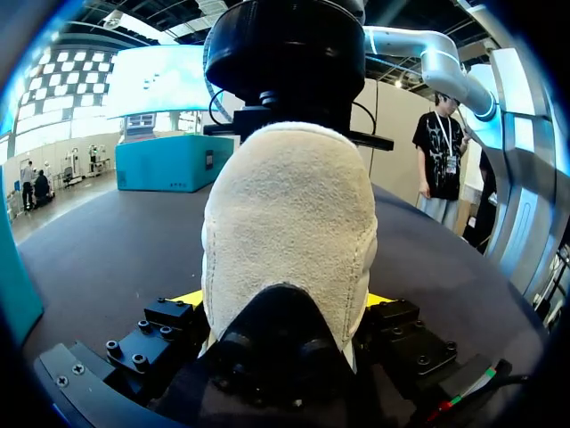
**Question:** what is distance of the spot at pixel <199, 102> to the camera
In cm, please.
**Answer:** 122.5 cm, roughly.

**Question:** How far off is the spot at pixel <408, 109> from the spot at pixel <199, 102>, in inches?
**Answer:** I get 91.0 in.

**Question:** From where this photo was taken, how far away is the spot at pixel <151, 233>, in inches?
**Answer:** Looks like 8.7 in.

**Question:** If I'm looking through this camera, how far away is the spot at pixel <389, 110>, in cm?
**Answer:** Roughly 171.5 cm.

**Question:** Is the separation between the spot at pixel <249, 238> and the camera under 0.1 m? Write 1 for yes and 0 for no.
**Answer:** 1

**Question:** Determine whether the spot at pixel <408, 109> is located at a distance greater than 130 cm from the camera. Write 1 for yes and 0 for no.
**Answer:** 1

